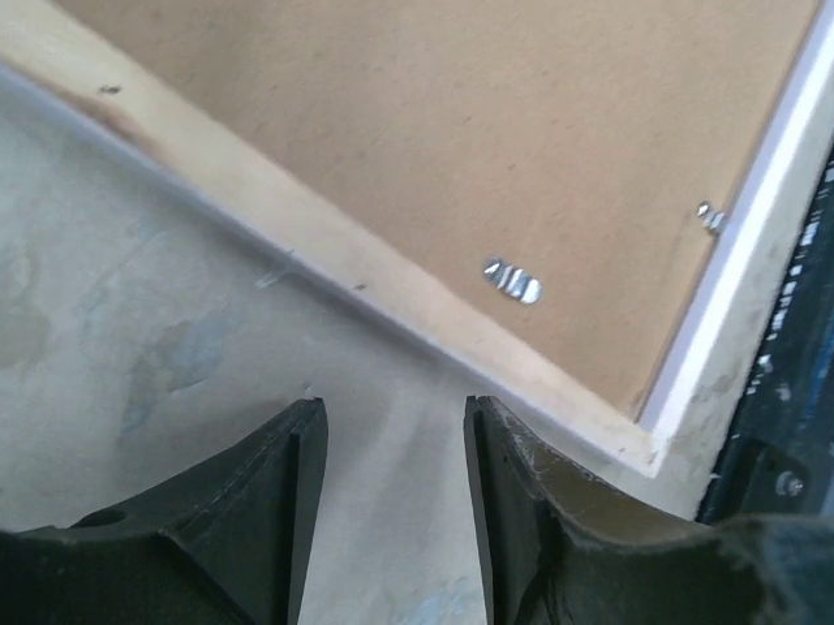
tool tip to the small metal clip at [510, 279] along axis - 4.3 cm
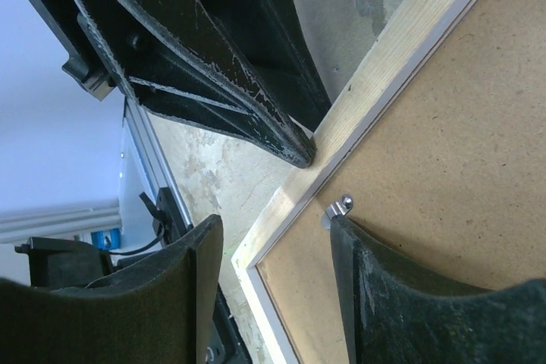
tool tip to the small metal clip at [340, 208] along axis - 0.6 cm
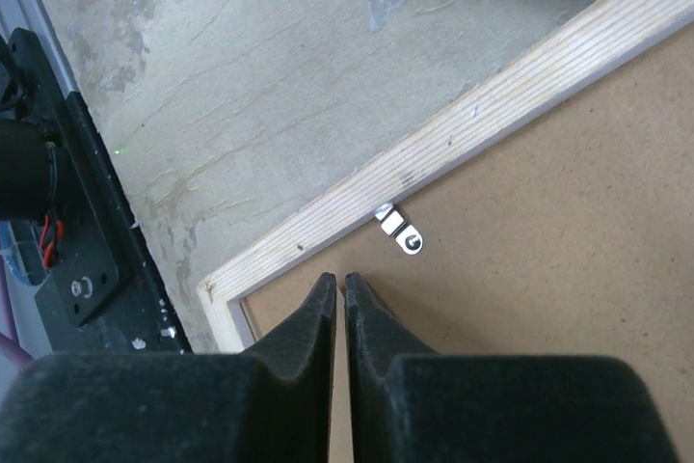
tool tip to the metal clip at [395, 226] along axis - 1.1 cm
